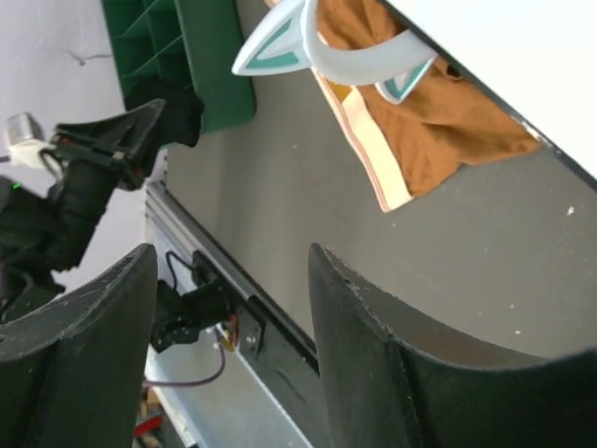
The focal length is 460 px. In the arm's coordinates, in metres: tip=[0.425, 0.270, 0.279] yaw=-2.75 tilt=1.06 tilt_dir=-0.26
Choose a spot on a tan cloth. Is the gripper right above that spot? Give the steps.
Tan cloth: pixel (414, 143)
Where the gripper would land: (565, 151)
Offset right in the image ≈ -0.110 m
Offset up in the image ≈ -0.015 m
Image right, in the arm's axes = (cos(yaw), sin(yaw)) = (cos(-2.75), sin(-2.75)) = (-0.924, -0.382)
Image up, in the arm's axes = (-sin(yaw), cos(yaw)) = (0.382, -0.924)
Move = offset right × image right + offset up × image up = -0.110 × (-0.924, -0.382) + (-0.015) × (0.382, -0.924) = (0.096, 0.056) m
Goal = tip + move = (0.425, 0.270) + (0.096, 0.056) = (0.521, 0.326) m
Distance to move = √(0.096² + 0.056²) = 0.111 m
Lined up (within 0.02 m)? 0.111 ≥ 0.02, so no
